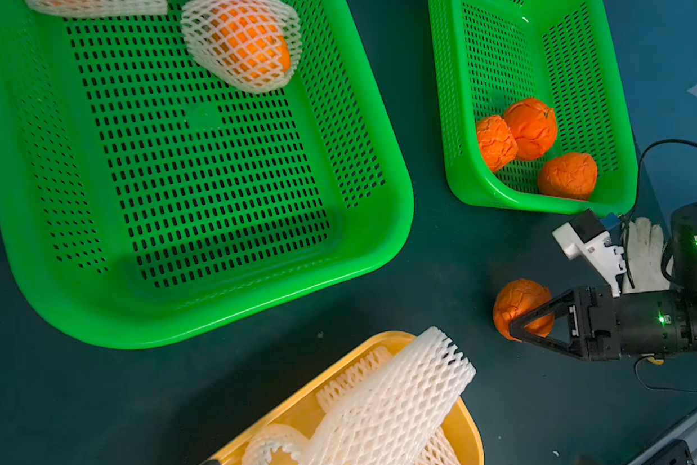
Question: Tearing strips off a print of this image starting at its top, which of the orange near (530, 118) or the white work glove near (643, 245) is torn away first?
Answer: The orange.

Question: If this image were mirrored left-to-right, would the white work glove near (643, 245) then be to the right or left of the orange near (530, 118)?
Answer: Left.

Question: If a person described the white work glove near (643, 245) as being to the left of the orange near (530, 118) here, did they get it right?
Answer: No.

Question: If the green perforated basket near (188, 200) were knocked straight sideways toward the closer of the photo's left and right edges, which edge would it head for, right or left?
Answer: Left.

